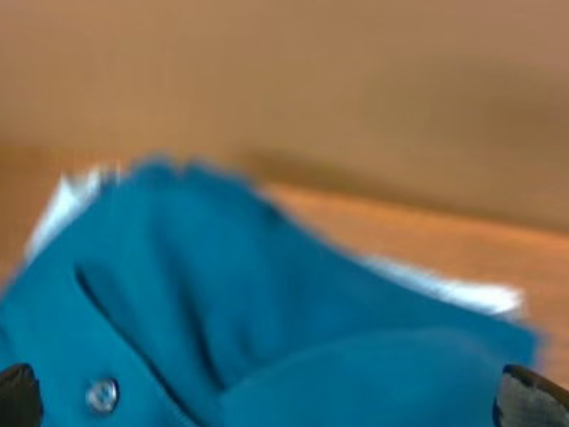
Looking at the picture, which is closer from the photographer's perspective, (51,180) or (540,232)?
(540,232)

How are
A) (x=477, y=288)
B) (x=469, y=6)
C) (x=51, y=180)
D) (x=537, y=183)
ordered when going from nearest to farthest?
(x=469, y=6)
(x=537, y=183)
(x=477, y=288)
(x=51, y=180)

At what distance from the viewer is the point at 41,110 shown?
349 millimetres

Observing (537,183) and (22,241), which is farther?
(22,241)

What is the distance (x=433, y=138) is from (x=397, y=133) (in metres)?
0.02

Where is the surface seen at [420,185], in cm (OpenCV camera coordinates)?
(9.3, -1.9, 32.7)

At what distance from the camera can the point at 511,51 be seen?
8.67 inches

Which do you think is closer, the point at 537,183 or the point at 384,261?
the point at 537,183

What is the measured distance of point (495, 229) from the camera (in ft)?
1.15

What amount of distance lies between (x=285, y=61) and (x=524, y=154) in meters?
0.15

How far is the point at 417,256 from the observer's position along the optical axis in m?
0.34

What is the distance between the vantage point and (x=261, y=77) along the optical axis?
27.0 centimetres

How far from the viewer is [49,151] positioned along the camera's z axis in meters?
0.40

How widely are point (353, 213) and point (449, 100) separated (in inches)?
5.12

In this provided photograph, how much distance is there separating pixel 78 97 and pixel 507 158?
0.28 meters

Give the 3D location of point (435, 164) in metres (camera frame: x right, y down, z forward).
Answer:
(0.096, -0.031, 0.303)

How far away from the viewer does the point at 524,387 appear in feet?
0.28

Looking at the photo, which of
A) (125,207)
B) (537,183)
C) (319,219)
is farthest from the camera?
(319,219)

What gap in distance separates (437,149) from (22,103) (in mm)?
298

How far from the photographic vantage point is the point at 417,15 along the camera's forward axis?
0.704 ft

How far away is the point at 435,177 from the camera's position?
0.32 m

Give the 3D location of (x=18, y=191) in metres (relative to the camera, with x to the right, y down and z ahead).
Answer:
(-0.232, -0.019, 0.401)

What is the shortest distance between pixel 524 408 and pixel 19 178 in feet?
1.42
